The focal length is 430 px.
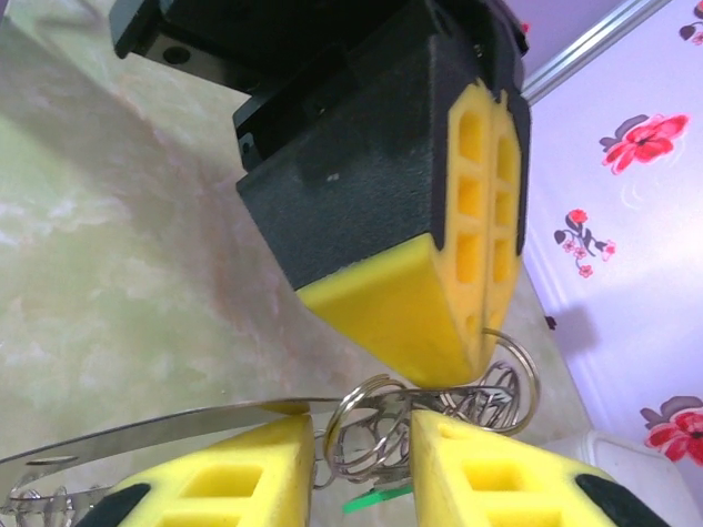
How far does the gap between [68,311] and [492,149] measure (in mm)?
227

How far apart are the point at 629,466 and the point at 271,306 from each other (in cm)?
35.3

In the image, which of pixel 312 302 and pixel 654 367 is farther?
pixel 654 367

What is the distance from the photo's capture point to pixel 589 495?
0.058 m

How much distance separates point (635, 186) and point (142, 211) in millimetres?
688

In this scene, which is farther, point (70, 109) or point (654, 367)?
point (654, 367)

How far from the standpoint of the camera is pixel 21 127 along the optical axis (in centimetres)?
25.6

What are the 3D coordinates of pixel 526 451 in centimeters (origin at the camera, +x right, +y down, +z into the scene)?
(2.9, 3.1, 7.1)

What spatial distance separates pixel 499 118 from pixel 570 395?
617mm

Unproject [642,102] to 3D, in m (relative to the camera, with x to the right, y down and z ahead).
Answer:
(0.460, -0.255, 0.674)

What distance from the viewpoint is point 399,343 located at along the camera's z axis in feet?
0.296

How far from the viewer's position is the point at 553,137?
2.528ft

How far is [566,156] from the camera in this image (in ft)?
2.445

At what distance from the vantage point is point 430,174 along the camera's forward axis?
7.2 cm

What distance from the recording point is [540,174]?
30.47 inches

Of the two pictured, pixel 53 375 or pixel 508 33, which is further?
pixel 53 375

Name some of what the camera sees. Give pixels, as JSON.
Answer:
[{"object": "strip", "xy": [139, 434]}]

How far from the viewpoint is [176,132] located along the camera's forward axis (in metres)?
0.339
